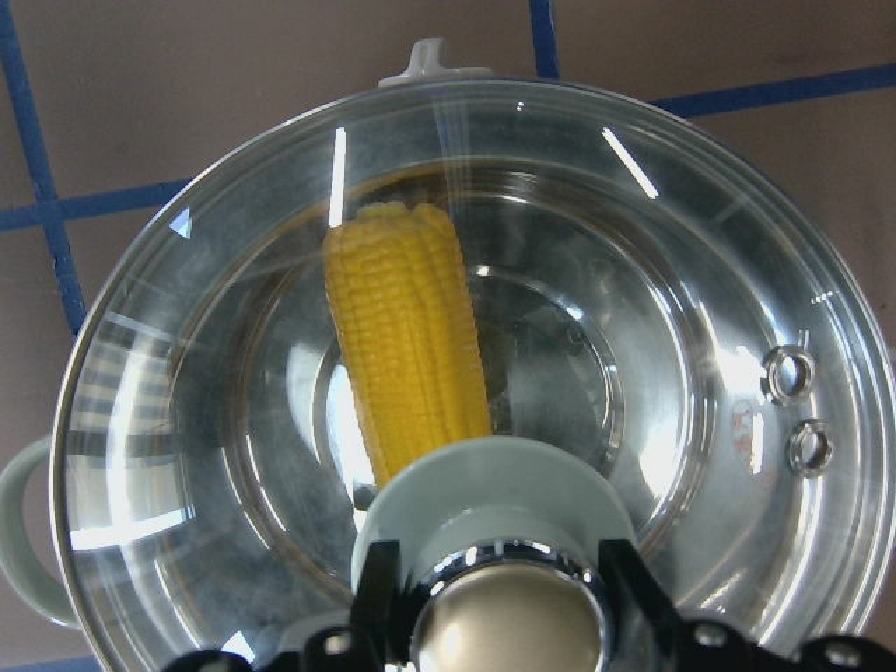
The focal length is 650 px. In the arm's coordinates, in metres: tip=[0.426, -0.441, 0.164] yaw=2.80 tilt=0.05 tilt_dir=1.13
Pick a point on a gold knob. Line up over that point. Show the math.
Gold knob: at (513, 623)
Spot straight below the gripper: (500, 574)
Offset right in the picture ≈ 0.001 m
Offset up in the picture ≈ 0.005 m (measured parallel to the ground, though from here the point appears below the landing spot)
Picture right, in the arm's axes = (cos(yaw), sin(yaw)) = (cos(2.80), sin(2.80)) = (-0.942, 0.335)
Picture up, in the arm's axes = (-sin(yaw), cos(yaw)) = (-0.335, -0.942)
Move = offset right · picture right + offset up · picture up = 0.001 · (-0.942, 0.335) + 0.005 · (-0.335, -0.942) = (-0.003, -0.004) m
Goal = tip + move = (0.426, -0.441) + (-0.003, -0.004) = (0.423, -0.445) m
Length of the move = √((-0.003)² + (-0.004)²) = 0.005 m
Lined up before moving (within 0.02 m)? 0.005 < 0.02, so yes
